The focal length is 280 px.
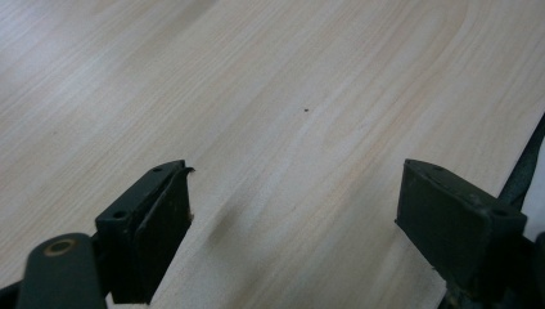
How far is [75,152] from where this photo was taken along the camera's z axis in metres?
0.143

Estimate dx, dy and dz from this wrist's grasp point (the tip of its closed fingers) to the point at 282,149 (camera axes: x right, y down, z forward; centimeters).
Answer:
(-0.5, -1.0, 1.5)

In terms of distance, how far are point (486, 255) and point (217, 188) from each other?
0.097m

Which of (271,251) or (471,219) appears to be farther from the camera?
(271,251)

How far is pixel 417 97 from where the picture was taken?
5.11 inches

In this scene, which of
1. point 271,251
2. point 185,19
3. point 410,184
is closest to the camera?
point 410,184

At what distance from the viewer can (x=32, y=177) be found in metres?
0.140

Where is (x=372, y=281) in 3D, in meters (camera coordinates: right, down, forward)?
(0.037, 0.047, 0.104)

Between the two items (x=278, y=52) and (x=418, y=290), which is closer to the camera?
(x=418, y=290)

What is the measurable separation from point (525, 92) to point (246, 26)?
0.141 metres

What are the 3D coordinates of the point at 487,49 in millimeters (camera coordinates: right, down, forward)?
(104, -51, 134)

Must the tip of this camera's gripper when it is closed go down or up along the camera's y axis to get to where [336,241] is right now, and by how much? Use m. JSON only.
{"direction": "down", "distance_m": 0.027}

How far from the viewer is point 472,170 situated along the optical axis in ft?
0.375

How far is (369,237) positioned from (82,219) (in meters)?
0.127

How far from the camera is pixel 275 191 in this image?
0.122 meters

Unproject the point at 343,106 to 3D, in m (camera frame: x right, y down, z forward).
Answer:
(0.034, -0.023, 0.133)

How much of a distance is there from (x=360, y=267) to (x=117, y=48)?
177 millimetres

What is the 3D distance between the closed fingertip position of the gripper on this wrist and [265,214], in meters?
0.022

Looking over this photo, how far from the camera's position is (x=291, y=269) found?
0.109 m

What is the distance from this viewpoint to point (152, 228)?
0.070m

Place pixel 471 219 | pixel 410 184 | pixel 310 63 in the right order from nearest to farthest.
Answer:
1. pixel 471 219
2. pixel 410 184
3. pixel 310 63

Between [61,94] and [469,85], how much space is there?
21.5 cm

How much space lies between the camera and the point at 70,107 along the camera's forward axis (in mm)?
154

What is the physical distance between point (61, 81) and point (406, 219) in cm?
19.4

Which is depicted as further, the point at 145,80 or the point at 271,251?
the point at 145,80

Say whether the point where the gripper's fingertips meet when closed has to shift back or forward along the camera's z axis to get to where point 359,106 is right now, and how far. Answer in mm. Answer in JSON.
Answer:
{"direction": "forward", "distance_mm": 18}

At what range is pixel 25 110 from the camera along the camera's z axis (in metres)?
0.158
